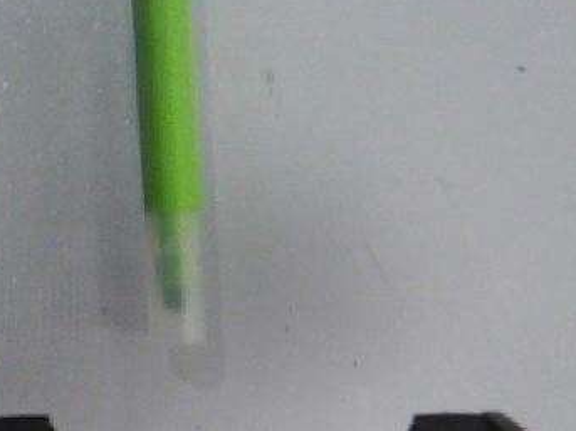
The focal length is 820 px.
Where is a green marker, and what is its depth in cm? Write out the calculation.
Position in the image: (163, 77)
Endpoints: (140, 106), (193, 103)
Size in pixels = sqrt((193 - 140)**2 + (106 - 103)**2) = 53 px
Real size ~ 1.5 cm
Depth = focal length * real size / size in pixels = 820 * 1.5 / 53 = 23.2 cm
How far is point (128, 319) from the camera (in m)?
0.237
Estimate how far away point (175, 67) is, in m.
0.235
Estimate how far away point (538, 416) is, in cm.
23.5
